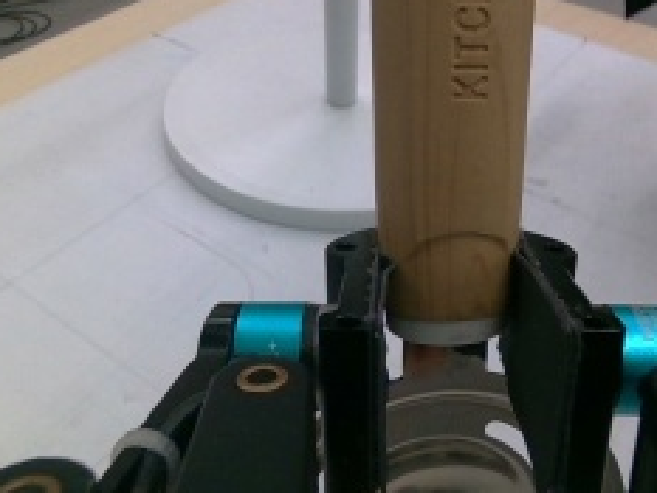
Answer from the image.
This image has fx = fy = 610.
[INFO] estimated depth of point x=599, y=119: 14.9 inches
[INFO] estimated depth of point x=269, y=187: 12.3 inches
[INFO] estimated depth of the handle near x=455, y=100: 3.4 inches
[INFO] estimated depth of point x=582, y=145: 14.1 inches
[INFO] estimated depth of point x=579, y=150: 14.0 inches
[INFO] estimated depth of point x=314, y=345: 3.0 inches
